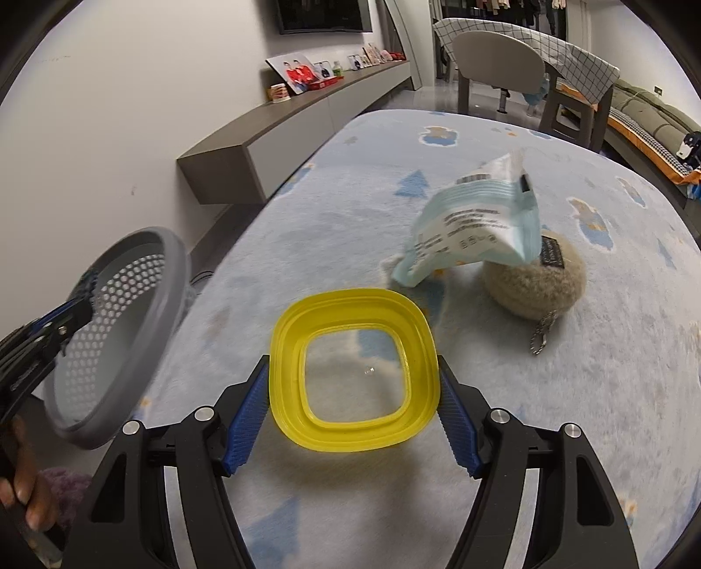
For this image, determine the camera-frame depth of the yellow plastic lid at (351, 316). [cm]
Roughly 12.6cm.

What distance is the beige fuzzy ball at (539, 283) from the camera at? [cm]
The beige fuzzy ball at (539, 283) sits about 12.2cm away.

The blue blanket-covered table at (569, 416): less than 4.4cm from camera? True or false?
false

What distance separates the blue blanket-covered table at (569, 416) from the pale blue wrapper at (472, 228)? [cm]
They're about 12.4cm apart.

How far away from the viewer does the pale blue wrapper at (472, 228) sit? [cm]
I'd estimate 12.0cm.

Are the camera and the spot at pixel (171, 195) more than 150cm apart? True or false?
false

